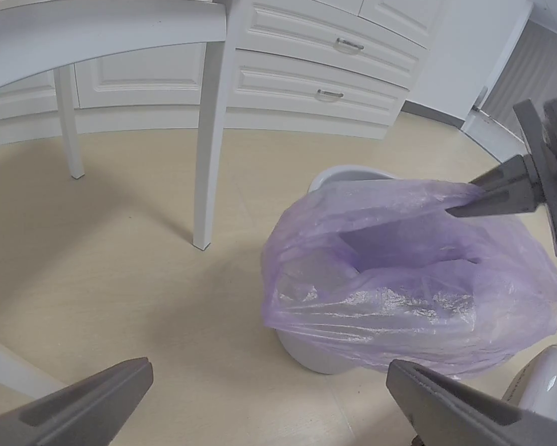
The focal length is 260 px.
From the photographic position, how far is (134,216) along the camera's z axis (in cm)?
48.5

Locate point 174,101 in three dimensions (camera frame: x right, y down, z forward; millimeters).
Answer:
(-302, -362, 697)

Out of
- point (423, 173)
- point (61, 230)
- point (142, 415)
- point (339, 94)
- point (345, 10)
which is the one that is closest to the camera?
point (142, 415)

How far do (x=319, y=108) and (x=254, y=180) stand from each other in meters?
0.444

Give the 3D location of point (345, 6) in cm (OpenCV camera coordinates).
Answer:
(20.7, -65.7, 64.6)

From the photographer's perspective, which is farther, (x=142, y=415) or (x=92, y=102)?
(x=92, y=102)

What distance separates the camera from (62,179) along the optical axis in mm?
497

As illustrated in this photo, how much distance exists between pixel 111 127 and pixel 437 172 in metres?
1.301

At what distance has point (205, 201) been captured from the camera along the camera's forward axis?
0.389m

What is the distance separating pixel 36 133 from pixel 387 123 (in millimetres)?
1310

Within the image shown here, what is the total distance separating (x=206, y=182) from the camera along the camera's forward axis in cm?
36.6

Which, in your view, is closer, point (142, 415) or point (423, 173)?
point (142, 415)

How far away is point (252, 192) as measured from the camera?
632 mm

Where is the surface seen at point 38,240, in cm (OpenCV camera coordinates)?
(-45.3, 2.8, 37.8)

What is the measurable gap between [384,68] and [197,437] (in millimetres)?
1151

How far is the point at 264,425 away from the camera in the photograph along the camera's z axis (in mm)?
289

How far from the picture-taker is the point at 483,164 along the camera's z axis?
1.571m

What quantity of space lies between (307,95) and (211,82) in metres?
0.660

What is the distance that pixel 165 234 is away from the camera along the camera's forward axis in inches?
18.65

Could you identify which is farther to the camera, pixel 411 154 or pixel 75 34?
pixel 411 154

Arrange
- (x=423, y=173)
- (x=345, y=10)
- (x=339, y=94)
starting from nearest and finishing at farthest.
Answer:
(x=345, y=10) < (x=339, y=94) < (x=423, y=173)

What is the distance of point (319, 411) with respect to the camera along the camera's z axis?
0.320 m

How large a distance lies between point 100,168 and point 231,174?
1.103 ft
